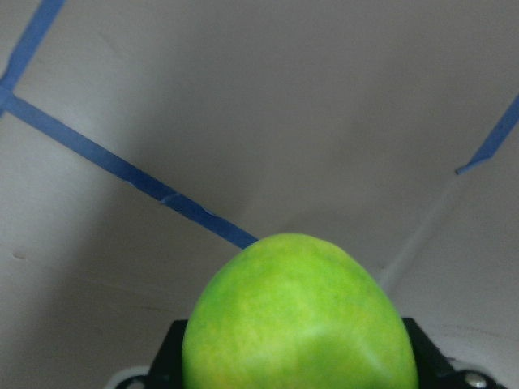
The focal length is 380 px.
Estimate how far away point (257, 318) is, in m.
0.143
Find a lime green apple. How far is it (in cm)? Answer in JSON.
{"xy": [293, 315], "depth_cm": 14.1}
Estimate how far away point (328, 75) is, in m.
0.184
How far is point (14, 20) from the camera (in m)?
0.172
